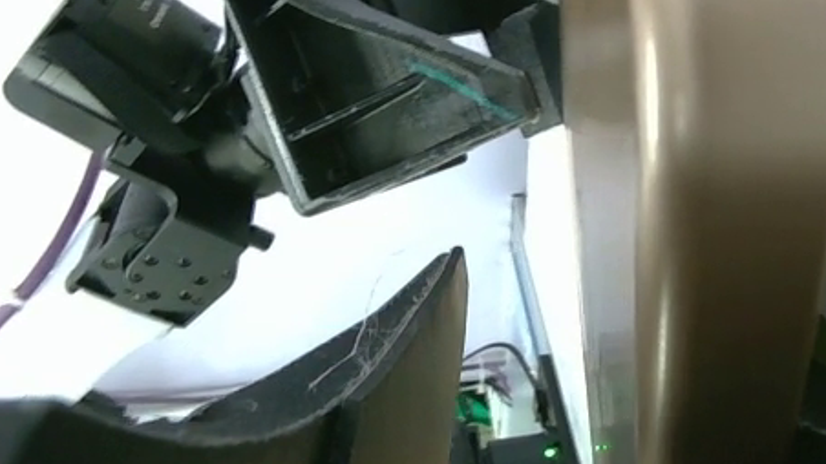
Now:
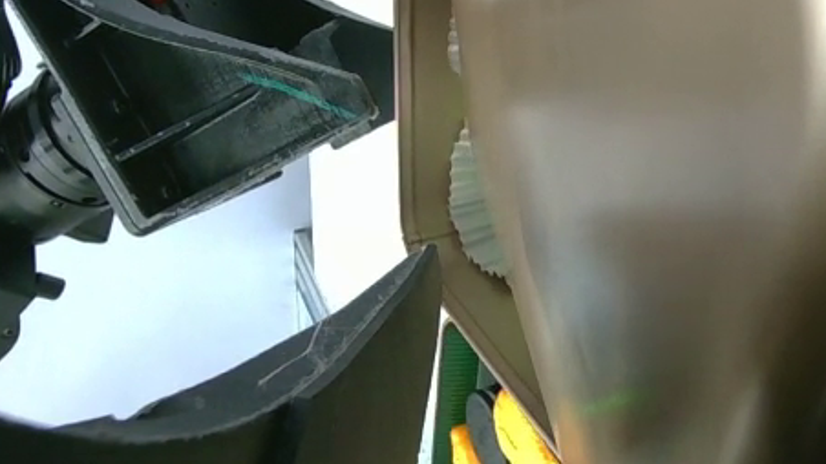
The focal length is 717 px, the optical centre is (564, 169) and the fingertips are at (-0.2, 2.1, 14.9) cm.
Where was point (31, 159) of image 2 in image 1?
[249, 124]
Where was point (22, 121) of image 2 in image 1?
[240, 88]
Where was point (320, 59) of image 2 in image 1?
[512, 45]
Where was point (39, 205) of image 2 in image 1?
[255, 166]
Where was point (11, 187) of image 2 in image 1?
[235, 147]
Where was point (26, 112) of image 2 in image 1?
[241, 81]
